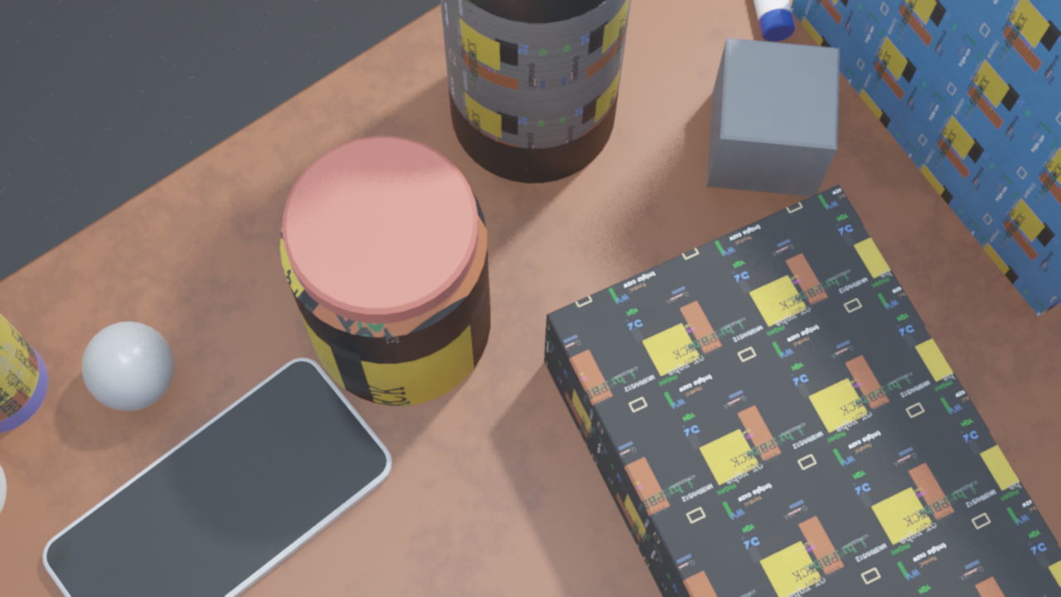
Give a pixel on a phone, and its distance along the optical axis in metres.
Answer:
(227, 497), 0.684 metres

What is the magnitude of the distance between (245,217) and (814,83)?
0.296m

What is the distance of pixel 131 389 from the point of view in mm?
675

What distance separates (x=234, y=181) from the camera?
0.753 metres

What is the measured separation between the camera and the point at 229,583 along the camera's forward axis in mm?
669

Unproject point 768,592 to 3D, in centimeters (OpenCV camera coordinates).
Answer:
(10.1, 12.4, 61.0)

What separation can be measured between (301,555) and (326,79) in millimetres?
256

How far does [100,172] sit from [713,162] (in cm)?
88.4

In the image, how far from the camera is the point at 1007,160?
679 mm

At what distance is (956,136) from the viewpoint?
707 millimetres

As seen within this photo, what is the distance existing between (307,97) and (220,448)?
0.198 m

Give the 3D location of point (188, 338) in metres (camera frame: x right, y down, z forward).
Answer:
(-0.171, 0.020, 0.721)

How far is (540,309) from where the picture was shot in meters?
0.728

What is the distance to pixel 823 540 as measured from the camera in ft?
2.027

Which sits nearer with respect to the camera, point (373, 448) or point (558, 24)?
point (558, 24)

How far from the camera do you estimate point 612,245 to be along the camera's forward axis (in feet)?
2.432

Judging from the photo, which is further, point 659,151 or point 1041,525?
point 659,151

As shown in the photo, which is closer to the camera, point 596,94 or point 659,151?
point 596,94

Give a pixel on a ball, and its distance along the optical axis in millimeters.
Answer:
(128, 366), 672 millimeters
